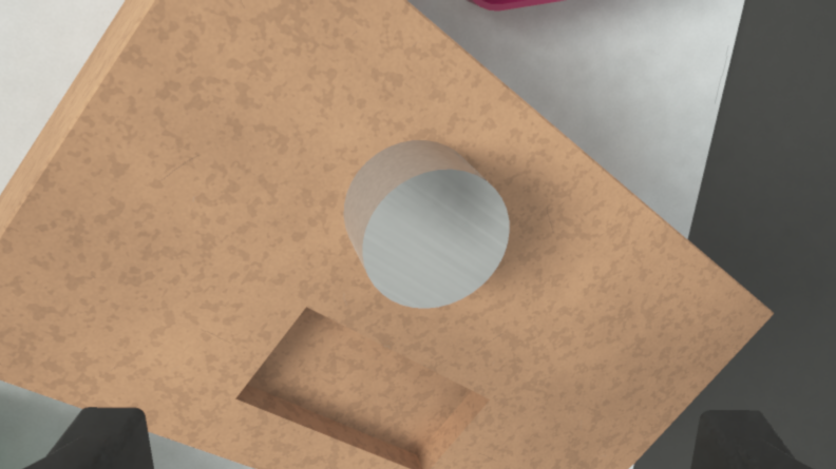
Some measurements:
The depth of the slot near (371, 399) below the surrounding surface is 8 mm.
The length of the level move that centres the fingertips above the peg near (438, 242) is 23 mm.
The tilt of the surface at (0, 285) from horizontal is 0°.
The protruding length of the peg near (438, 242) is 17 mm.
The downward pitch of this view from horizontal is 58°.
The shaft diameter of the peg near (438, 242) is 31 mm.
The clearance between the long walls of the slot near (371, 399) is 28 mm.
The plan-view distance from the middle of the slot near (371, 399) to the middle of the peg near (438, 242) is 52 mm.
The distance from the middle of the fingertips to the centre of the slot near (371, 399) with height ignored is 34 mm.
